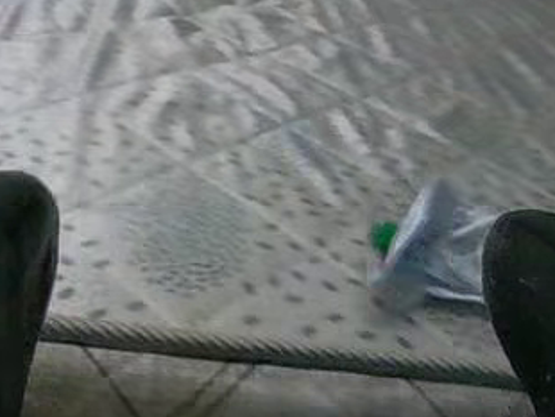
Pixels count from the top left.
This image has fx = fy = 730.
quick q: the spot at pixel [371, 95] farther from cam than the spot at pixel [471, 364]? yes
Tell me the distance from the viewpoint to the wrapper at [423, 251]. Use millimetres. 353 mm
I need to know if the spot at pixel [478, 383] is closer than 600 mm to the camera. yes
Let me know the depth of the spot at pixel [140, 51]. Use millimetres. 542 mm
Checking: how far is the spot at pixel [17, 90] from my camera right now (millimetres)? 452 mm
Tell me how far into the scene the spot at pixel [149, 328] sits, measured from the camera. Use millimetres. 308 mm
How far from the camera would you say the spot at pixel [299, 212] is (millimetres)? 411 mm
